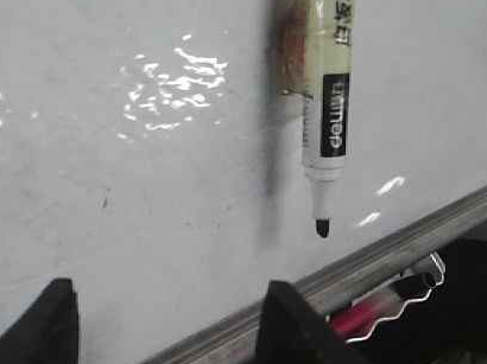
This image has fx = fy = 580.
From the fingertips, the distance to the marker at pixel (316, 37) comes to 12.3 cm.
